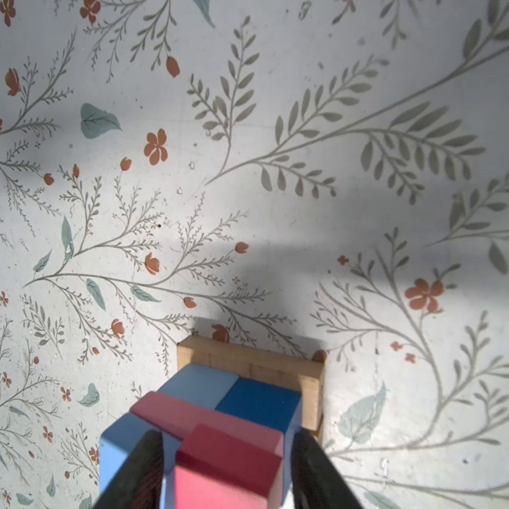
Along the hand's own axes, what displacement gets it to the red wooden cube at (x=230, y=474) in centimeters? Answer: 0.2 centimeters right, 0.2 centimeters down and 0.6 centimeters back in the hand's frame.
